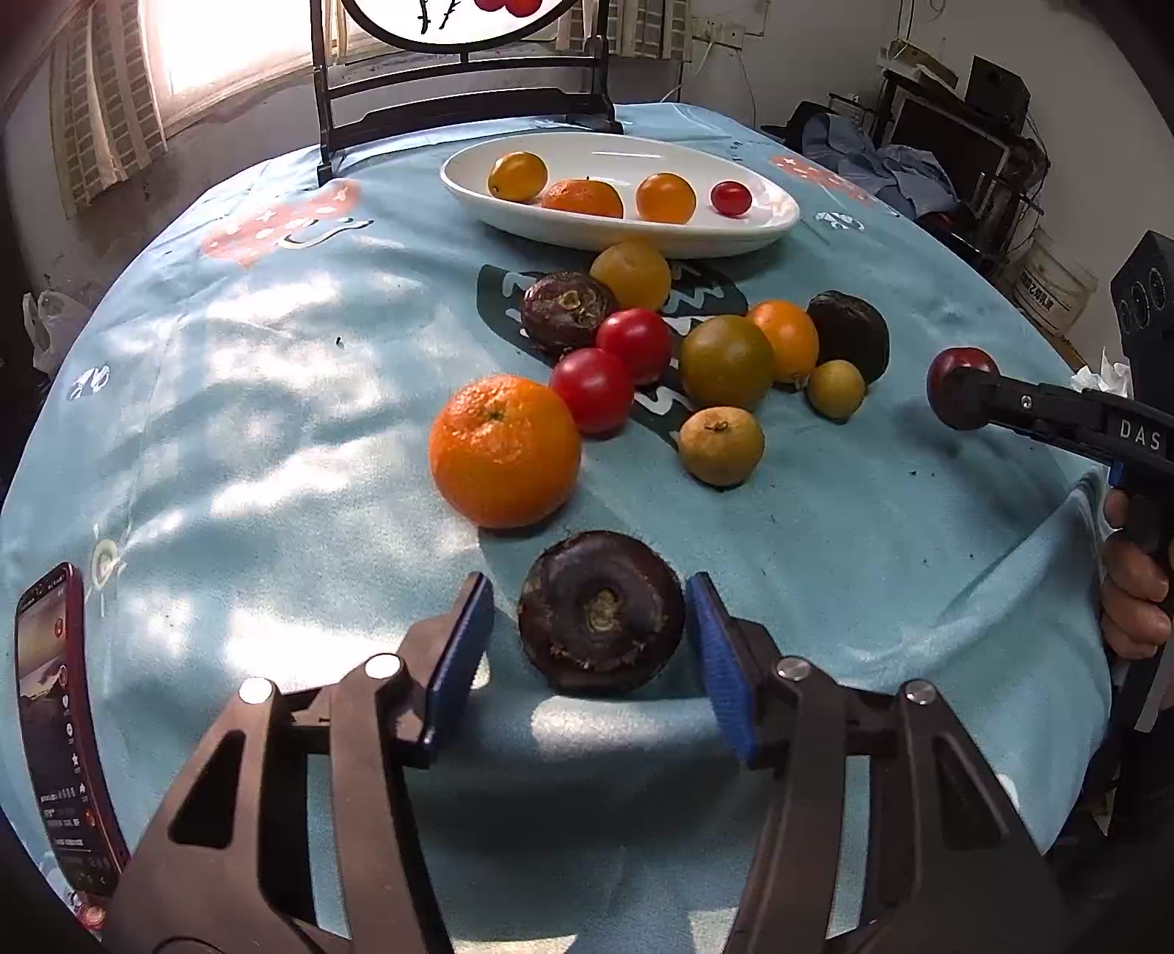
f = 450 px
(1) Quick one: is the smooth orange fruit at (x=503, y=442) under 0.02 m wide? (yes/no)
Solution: no
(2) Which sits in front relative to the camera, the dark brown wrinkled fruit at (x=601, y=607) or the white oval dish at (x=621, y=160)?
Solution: the dark brown wrinkled fruit
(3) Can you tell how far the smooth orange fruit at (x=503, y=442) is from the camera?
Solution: 11.8 cm
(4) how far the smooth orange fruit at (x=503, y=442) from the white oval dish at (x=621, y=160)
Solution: 35.9 cm
